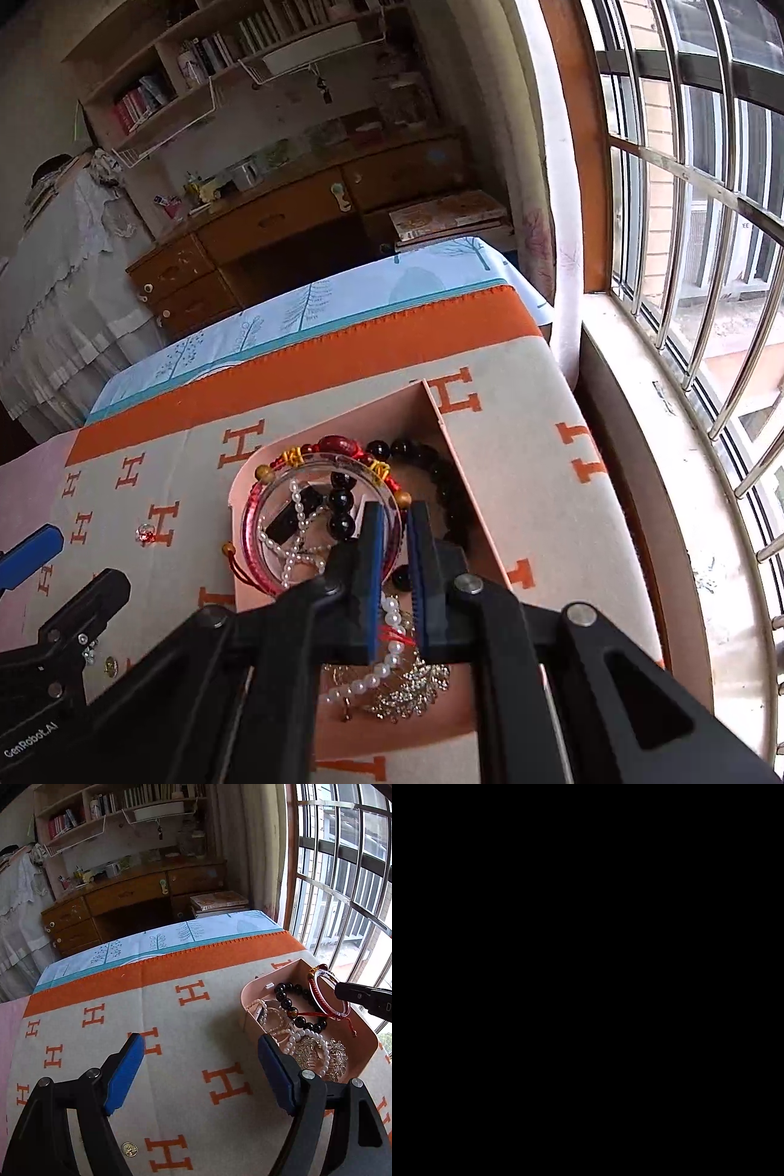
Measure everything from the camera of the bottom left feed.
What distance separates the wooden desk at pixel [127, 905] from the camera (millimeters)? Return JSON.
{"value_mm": 972}
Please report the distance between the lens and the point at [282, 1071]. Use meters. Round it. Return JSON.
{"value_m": 0.07}
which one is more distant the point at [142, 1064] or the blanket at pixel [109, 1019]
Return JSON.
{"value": "blanket at pixel [109, 1019]"}
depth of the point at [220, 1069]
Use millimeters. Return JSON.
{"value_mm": 199}
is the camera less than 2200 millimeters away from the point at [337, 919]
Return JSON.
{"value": true}
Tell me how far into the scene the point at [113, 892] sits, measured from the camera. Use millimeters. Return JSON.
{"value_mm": 900}
